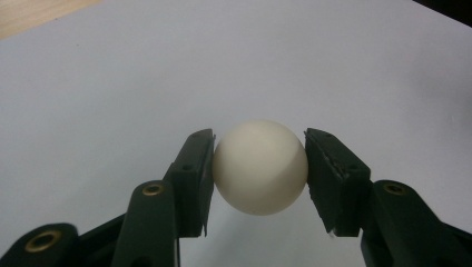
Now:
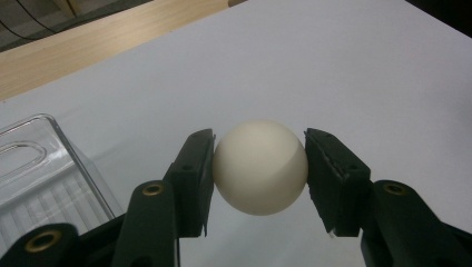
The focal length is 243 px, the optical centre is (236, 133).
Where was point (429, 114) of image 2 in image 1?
[382, 86]
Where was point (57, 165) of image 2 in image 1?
out of view
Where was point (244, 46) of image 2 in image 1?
[156, 30]
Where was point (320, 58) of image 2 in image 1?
[252, 36]
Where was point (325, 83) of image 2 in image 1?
[259, 65]
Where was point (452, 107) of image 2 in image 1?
[407, 76]
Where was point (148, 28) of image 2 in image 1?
[32, 20]
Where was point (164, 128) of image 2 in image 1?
[35, 147]
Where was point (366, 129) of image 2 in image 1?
[312, 113]
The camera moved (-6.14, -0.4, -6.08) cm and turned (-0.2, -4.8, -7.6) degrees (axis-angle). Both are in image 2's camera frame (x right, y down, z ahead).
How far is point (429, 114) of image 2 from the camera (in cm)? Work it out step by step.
Match in image 1: (382, 86)
Lens distortion: small
With the camera's turn undone = (382, 86) rotated by (0.2, 4.8, 7.6) degrees = (417, 105)
Parallax in x = 417 - 429 = -12 px
Pixels from centre = 417 - 236 = 181 px
Depth = (focal length * move right - pixels from centre * move ahead) / parallax = (243 * (-6.14) - 181 * (-6.08)) / (-12) = (-1492.02 - (-1100.48)) / (-12) = -391.54 / (-12) = 32.6 cm
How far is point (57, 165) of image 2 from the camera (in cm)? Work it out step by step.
Match in image 1: out of view, so can't triangulate
Estimated depth ≈ 21.6 cm
